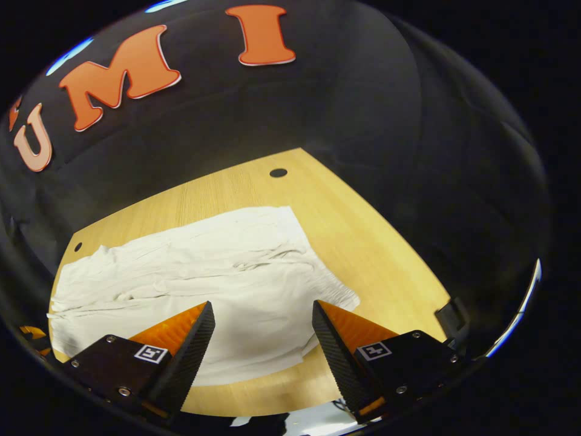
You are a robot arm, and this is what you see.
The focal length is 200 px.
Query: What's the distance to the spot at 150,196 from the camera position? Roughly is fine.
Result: Around 54 cm.
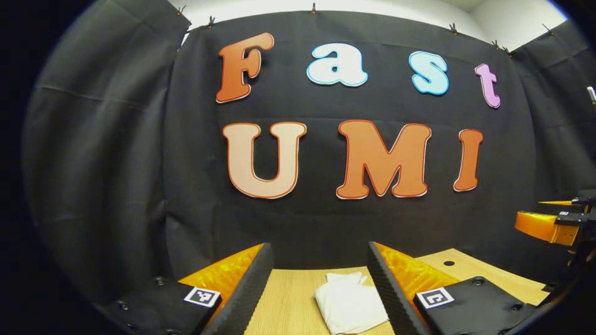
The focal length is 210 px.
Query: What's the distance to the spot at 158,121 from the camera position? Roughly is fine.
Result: Around 68 cm.
